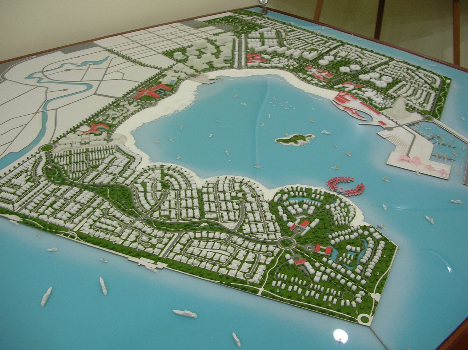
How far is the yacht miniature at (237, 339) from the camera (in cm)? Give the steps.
Edges: (232, 332), (240, 347)
Real size ≈ 3.6 cm
Apparent size = √((240 - 232)² + (347 - 332)²) = 17 px
Focal length ≈ 470 px
Distance from the camera = focal length · real size / apparent size = 470 · 3.6 / 17 = 99.5 cm
